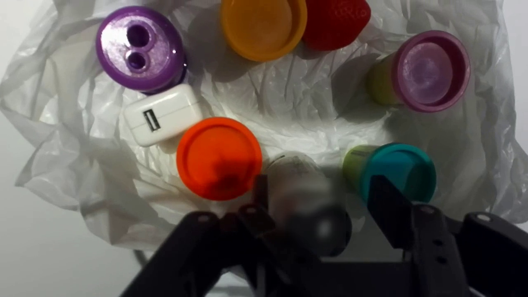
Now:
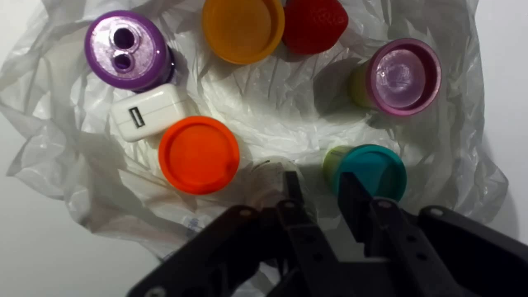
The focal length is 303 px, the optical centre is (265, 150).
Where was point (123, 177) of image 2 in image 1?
[136, 184]
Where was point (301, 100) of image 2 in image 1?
[319, 98]
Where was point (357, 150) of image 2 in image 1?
[384, 150]
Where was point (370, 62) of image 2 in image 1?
[395, 57]
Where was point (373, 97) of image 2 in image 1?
[400, 93]
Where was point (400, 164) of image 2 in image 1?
[430, 163]
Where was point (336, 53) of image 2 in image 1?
[354, 48]
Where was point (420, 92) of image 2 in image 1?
[448, 87]
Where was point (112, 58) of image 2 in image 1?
[126, 57]
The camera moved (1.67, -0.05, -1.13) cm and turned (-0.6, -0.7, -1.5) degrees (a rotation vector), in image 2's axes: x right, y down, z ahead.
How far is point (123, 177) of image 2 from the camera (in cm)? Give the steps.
In image 1: (136, 184)
Lens distortion: small
Without the rotation = (136, 184) rotated by (0.6, 0.7, 1.5) degrees = (140, 177)
Disparity in x = 140 - 123 = 17 px
Pixels from centre = 140 - 265 = -125 px
Depth = (focal length * move right - pixels from centre * move ahead) / disparity = (303 * 1.67 - (-125) * (-1.13)) / 17 = (506.01 - 141.25) / 17 = 364.76 / 17 = 21.5 cm
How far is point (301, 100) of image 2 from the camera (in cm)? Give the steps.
In image 1: (319, 98)
Lens distortion: small
Without the rotation = (319, 98) rotated by (0.6, 0.7, 1.5) degrees = (324, 96)
Disparity in x = 324 - 301 = 23 px
Pixels from centre = 324 - 265 = 59 px
Depth = (focal length * move right - pixels from centre * move ahead) / disparity = (303 * 1.67 - 59 * (-1.13)) / 23 = (506.01 - (-66.67)) / 23 = 572.68 / 23 = 24.9 cm
